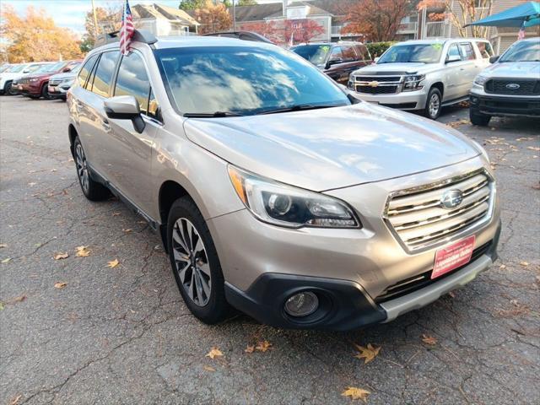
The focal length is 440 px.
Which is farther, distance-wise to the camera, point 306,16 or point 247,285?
point 306,16

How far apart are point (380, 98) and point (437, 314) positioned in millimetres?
7575

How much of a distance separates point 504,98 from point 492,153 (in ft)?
5.88

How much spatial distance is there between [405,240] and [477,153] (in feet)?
3.17

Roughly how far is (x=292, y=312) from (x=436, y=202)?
3.10 ft

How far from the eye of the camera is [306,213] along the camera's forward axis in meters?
2.11

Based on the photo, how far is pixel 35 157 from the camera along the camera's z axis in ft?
27.0

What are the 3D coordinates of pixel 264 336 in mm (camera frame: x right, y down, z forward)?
(-34, 822, 2691)

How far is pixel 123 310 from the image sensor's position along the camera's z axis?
3037 millimetres

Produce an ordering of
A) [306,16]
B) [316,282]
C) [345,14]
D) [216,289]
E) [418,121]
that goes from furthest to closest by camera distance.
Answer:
[306,16], [345,14], [418,121], [216,289], [316,282]

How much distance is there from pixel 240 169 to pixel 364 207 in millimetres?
659

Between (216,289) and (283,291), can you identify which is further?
(216,289)

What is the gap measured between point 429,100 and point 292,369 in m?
8.67

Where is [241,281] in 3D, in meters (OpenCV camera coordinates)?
(-0.14, 0.40, 2.24)

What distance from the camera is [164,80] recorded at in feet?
10.3

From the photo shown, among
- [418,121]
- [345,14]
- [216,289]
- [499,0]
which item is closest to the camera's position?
[216,289]

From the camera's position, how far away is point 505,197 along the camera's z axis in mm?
4945

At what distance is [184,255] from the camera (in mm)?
2859

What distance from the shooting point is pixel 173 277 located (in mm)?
3494

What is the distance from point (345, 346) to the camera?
102 inches

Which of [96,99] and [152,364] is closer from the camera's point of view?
[152,364]

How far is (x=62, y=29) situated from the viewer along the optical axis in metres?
52.6

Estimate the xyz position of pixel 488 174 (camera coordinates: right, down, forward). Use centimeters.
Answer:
(134, -17, 268)
